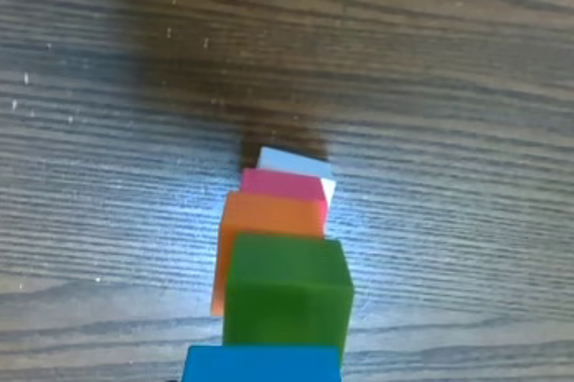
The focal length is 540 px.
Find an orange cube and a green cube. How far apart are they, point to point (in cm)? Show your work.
Orange cube: pixel (258, 213), depth ≈ 13.8 cm
Green cube: pixel (291, 292), depth ≈ 11.0 cm
Offset across the image ≈ 1.9 cm
Depth offset = 13.8 - 11.0 = 2.8 cm
Total distance = √(offset across the image² + depth offset²) = √(1.9² + 2.8²) = 3.4 cm
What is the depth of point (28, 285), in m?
0.222
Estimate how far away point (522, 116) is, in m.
0.194
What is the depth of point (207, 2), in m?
0.181
